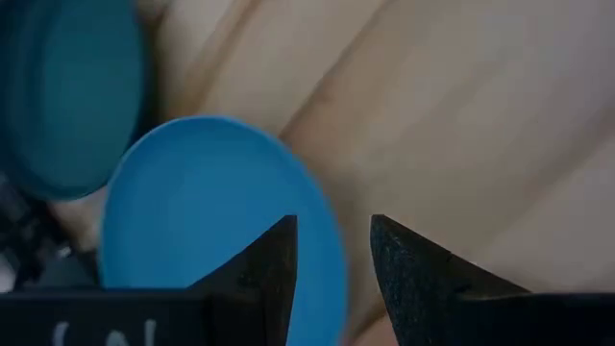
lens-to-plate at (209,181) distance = 21.9 cm
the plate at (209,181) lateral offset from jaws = 8.1 cm to the left
